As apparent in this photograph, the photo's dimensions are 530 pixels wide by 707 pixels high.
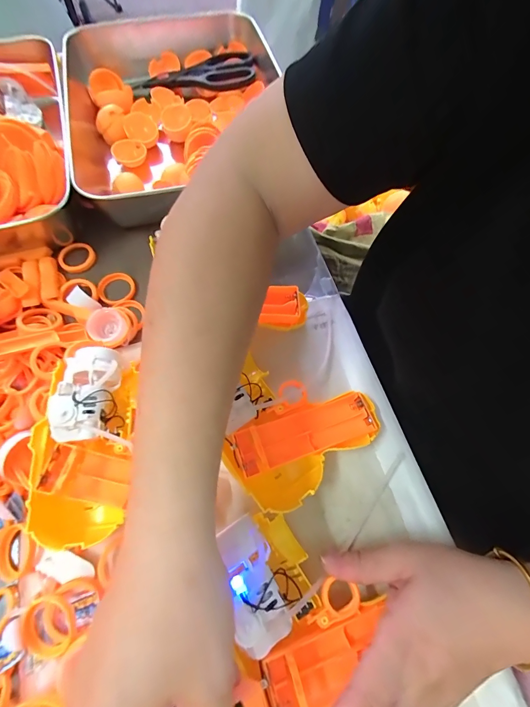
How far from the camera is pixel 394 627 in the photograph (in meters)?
0.171

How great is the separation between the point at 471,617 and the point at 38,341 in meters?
0.353

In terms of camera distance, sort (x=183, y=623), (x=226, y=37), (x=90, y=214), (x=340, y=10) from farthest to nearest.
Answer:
(x=340, y=10) → (x=226, y=37) → (x=90, y=214) → (x=183, y=623)

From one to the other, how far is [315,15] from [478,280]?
5.038ft

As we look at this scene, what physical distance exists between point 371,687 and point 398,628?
0.095 feet

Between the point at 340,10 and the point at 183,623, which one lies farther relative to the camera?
the point at 340,10

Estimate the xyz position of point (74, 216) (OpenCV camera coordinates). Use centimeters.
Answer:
(-19.8, -14.2, 33.2)

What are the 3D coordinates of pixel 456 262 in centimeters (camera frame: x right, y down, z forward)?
(16.2, -7.7, 27.2)

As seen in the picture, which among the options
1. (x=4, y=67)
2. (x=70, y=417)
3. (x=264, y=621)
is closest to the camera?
(x=264, y=621)

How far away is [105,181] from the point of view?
402 millimetres

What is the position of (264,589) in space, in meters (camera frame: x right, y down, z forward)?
(0.000, 0.142, 0.193)

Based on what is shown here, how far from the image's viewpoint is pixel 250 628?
0.603 feet

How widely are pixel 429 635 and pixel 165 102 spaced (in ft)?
1.810

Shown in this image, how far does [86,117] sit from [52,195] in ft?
0.619

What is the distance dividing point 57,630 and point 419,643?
21.7cm

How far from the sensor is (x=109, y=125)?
385mm

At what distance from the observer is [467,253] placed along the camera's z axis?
0.267 metres

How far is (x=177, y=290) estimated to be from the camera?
16.6cm

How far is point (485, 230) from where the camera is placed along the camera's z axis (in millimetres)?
259

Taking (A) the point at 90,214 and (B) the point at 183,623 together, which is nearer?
(B) the point at 183,623

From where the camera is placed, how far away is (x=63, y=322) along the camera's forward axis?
11.56 inches

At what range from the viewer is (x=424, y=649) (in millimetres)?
166

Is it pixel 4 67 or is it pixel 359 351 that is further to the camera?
pixel 4 67
